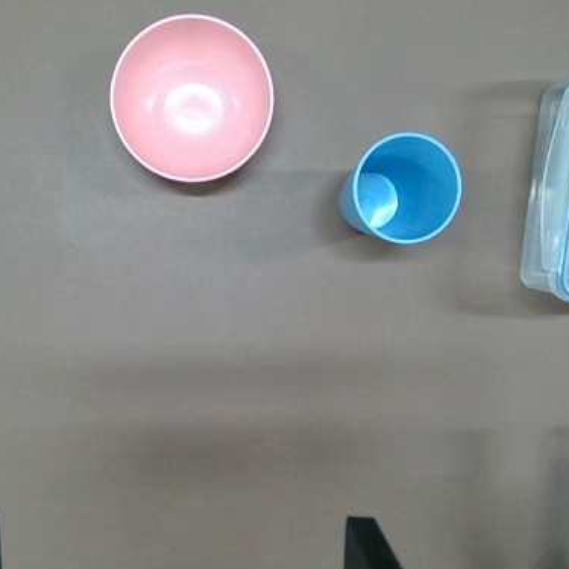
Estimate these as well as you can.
[INFO] depth of the blue cup at (402, 191): 52.8 centimetres
[INFO] the pink bowl at (190, 81) breadth: 13.5 centimetres
[INFO] the pink bowl at (190, 81) observed depth: 51.9 centimetres
[INFO] line length the pink bowl at (190, 81) to the blue cup at (402, 191): 21.4 centimetres
